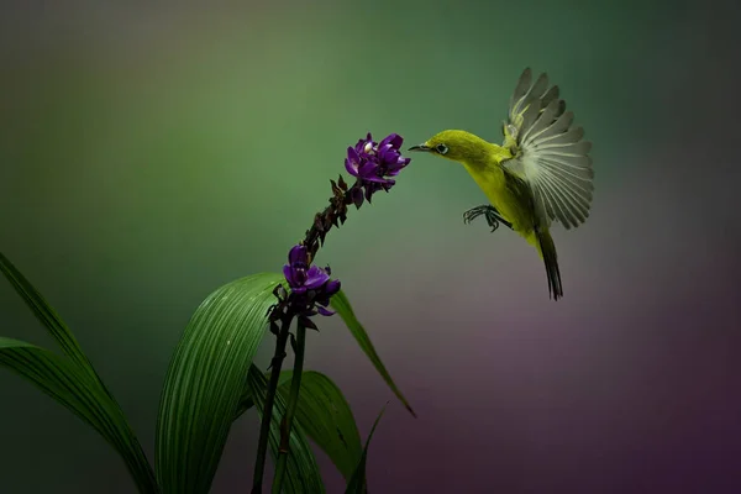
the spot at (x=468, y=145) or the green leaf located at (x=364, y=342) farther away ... spot at (x=468, y=145)
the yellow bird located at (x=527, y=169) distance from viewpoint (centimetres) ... 46
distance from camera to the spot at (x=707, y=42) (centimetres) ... 51
